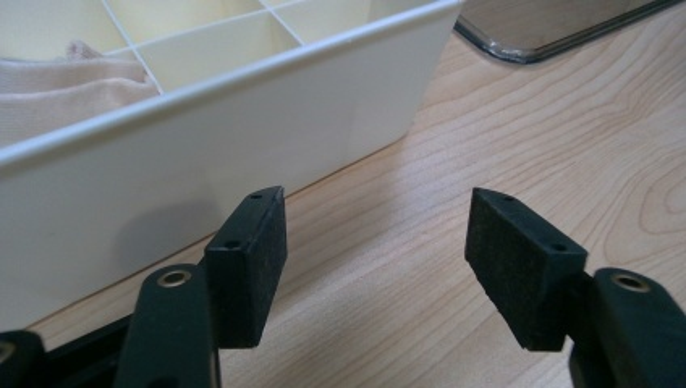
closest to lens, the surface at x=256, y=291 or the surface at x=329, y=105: the surface at x=256, y=291
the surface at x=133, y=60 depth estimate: 4.8 inches
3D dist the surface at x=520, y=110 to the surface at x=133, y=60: 7.6 inches
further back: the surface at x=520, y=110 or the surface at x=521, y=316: the surface at x=520, y=110
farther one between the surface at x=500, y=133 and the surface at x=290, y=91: the surface at x=500, y=133
